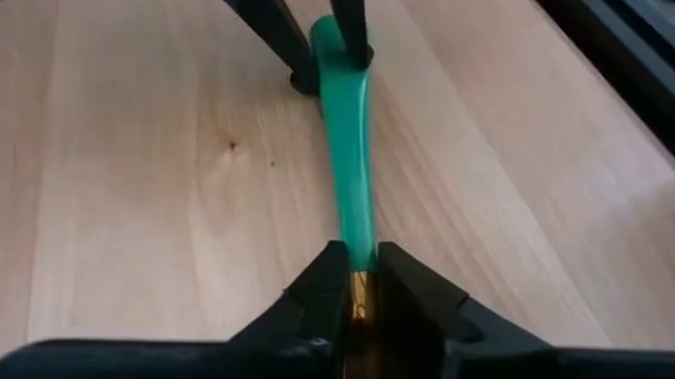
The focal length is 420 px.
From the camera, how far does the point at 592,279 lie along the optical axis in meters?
0.090

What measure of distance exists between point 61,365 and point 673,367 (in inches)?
1.95

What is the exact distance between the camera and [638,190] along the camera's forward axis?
0.099 m

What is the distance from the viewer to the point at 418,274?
85mm

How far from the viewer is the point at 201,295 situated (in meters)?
0.090

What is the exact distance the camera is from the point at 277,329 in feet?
0.207

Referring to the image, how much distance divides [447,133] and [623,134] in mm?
42

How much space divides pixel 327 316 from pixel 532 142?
0.071 metres

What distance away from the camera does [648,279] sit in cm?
8.9

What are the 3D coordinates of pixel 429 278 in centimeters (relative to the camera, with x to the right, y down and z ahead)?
(1.8, 1.7, 8.3)

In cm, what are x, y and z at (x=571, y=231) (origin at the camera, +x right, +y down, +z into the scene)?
(5.2, 0.9, 9.5)

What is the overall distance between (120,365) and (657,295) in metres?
0.099

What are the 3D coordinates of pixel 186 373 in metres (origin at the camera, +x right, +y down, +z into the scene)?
(-0.012, 0.015, 0.033)

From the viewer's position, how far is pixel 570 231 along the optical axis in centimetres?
9.5

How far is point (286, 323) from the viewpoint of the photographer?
0.212 ft

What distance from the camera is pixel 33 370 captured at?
1.29 inches
